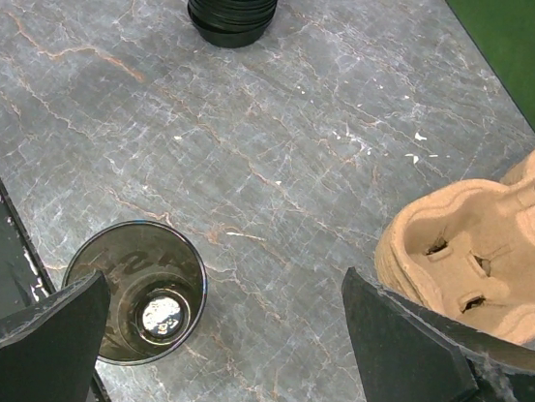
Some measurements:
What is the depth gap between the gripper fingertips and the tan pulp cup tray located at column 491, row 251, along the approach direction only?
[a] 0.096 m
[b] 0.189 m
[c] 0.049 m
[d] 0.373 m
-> a
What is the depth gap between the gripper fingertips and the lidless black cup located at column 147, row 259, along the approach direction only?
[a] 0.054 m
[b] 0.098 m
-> b
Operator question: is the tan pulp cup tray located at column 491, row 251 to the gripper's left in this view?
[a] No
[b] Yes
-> a
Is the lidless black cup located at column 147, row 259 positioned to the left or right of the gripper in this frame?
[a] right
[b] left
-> b
